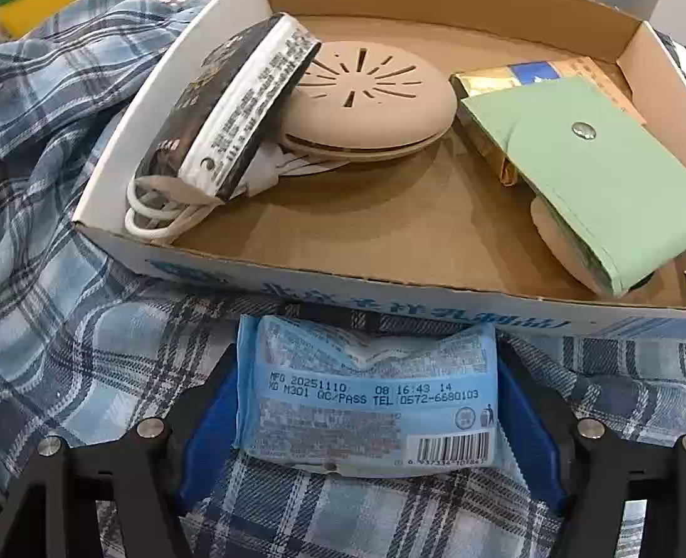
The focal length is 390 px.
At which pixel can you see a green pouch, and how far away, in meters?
[591, 166], 0.108 meters

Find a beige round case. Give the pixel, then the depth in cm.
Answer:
[371,96], 13.4 cm

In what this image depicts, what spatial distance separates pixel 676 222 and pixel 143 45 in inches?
11.30

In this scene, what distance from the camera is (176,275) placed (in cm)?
13.0

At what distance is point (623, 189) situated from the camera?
101mm

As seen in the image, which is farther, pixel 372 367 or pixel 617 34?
pixel 617 34

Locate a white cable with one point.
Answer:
(158,216)

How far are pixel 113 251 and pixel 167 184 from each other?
40 mm

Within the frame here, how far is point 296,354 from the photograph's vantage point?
0.345 feet

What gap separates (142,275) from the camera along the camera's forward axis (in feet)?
0.456

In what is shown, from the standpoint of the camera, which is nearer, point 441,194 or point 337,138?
point 337,138

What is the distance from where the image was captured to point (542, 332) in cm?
11.7

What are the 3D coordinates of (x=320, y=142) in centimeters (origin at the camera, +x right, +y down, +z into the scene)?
(-0.8, -4.5, 12.2)

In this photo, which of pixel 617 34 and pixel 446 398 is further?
pixel 617 34

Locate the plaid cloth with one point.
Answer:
(26, 266)

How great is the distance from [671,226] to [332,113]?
12.3 cm

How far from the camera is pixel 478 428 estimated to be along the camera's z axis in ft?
0.316

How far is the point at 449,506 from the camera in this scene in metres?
0.104

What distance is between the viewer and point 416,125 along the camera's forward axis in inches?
4.89

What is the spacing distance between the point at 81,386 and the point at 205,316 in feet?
0.205

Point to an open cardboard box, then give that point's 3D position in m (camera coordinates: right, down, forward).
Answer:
(496, 310), at (0.043, 0.009, 0.102)

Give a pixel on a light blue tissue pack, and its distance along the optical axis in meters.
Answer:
(371,404), 0.102 meters

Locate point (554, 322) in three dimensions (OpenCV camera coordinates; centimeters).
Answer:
(6.5, 1.4, 10.6)
